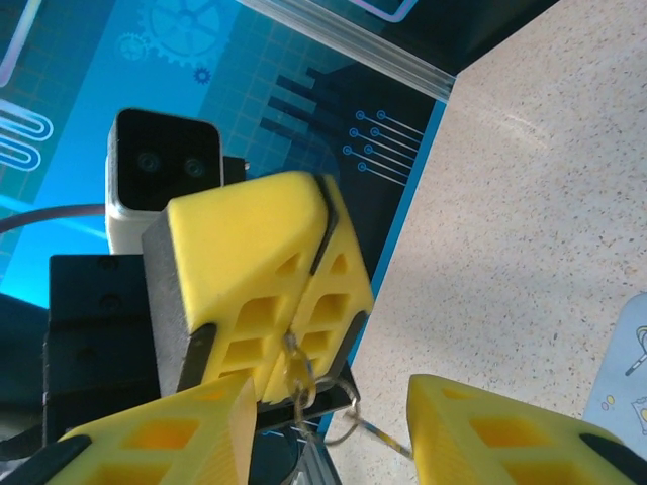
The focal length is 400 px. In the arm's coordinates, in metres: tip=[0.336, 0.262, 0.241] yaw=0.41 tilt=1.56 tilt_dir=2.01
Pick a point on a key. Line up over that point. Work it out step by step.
Key: at (295, 376)
Going straight down, the gripper lands at: (330, 393)
Error right in the image ≈ -0.009 m
Error up in the image ≈ 0.010 m
Image right, in the arm's axes = (cos(yaw), sin(yaw)) = (cos(0.41), sin(0.41)) = (0.917, 0.399)
Image up, in the arm's axes = (-sin(yaw), cos(yaw)) = (-0.399, 0.917)
Move = error right × image right + error up × image up = -0.009 × (0.917, 0.399) + 0.010 × (-0.399, 0.917) = (-0.012, 0.006) m
New position = tip + move = (0.336, 0.262) + (-0.012, 0.006) = (0.324, 0.268) m
Length of the move = √((-0.012)² + 0.006²) = 0.013 m
Already lined up (within 0.02 m)? 0.013 < 0.02, so yes
